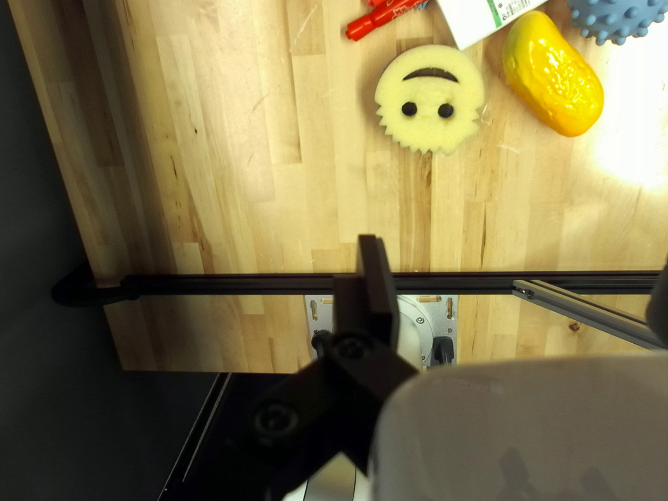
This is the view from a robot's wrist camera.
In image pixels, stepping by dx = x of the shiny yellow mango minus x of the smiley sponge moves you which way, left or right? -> right
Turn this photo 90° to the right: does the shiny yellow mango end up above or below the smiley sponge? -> below
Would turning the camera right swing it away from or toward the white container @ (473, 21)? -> toward
